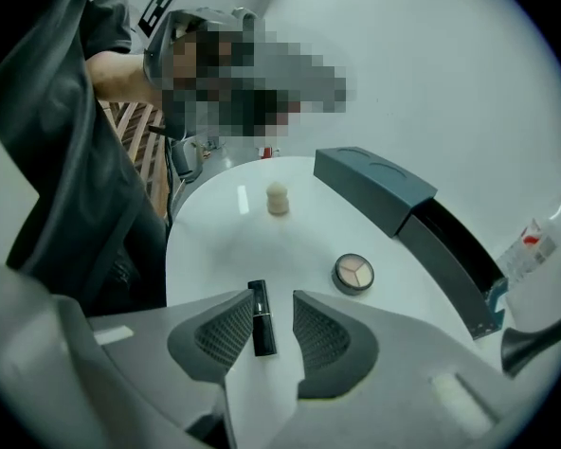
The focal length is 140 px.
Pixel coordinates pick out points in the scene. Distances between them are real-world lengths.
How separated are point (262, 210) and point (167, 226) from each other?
0.629ft

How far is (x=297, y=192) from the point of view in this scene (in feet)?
1.00

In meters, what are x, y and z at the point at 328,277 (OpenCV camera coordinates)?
(0.060, 0.065, 0.168)

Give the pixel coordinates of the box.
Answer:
(419, 213)

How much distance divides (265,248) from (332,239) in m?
0.10

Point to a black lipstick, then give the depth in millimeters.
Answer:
[261,332], 126 millimeters

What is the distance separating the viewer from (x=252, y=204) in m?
0.28

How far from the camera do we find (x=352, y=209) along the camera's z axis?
263 mm

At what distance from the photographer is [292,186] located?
0.33 m

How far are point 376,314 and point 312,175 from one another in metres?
0.35

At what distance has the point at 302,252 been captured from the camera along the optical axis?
0.20 meters

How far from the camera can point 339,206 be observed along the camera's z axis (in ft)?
0.89

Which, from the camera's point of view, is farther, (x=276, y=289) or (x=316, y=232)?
(x=316, y=232)

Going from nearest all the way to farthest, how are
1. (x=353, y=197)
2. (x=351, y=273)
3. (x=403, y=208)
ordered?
(x=351, y=273) → (x=403, y=208) → (x=353, y=197)

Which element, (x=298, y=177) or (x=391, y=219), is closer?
(x=391, y=219)

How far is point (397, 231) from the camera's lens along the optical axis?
205 millimetres

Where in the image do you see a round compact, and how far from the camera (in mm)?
(355, 273), 153 mm

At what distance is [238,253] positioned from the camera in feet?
0.64

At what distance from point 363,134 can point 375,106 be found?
11.3 cm

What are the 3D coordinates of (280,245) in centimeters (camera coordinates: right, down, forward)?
(-0.1, 3.1, 20.5)
